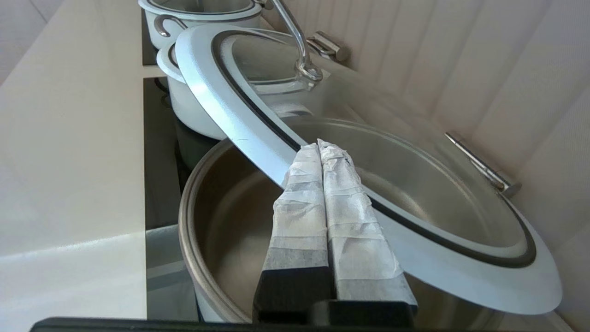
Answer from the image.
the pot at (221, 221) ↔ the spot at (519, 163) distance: 37 cm.
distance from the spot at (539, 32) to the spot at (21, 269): 63 cm.
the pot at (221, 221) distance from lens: 36 cm.
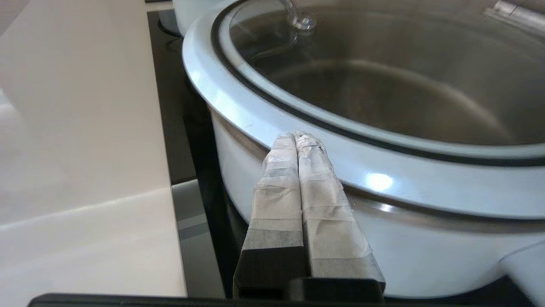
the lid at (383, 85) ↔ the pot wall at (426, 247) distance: 27 cm.
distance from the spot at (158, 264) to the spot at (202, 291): 4 cm.
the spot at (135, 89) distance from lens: 39 cm.
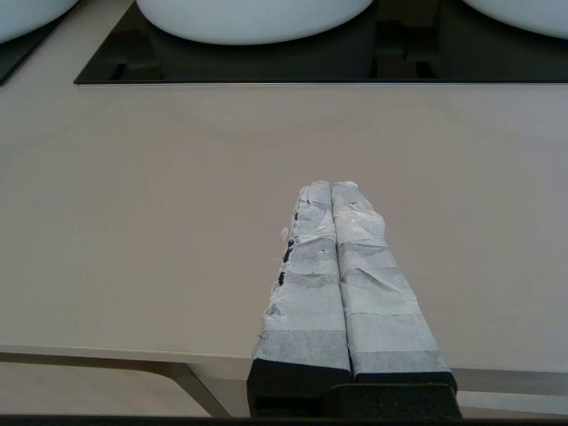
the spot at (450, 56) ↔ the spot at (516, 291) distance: 28 cm.
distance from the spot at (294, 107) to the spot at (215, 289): 20 cm.
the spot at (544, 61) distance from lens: 39 cm.
